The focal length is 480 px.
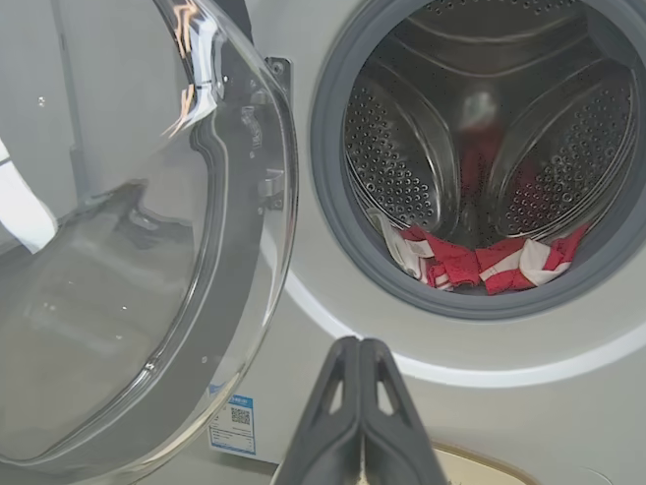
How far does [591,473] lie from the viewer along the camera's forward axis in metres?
0.480

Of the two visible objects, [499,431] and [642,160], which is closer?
[642,160]

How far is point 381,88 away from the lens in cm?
60.7

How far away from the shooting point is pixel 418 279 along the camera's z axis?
47.8 cm

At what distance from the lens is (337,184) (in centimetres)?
45.0

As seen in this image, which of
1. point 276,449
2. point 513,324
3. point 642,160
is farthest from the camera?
point 276,449

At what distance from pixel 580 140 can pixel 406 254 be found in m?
0.326

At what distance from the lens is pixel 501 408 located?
18.70 inches

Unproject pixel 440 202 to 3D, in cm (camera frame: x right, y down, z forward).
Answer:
(16.8, -5.3, 67.0)

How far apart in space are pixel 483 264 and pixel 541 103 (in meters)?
0.259

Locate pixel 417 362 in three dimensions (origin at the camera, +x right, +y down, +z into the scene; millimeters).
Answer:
(102, 129, 498)

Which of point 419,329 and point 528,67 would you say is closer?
point 419,329

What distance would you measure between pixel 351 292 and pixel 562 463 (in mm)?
291

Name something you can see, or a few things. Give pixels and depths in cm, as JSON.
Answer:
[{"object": "steel drum", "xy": [481, 107], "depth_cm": 62.7}]

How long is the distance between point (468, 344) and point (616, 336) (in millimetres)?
137

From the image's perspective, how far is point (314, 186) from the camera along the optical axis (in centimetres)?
45.6

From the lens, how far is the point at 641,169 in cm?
38.1

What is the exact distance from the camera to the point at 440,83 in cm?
61.2
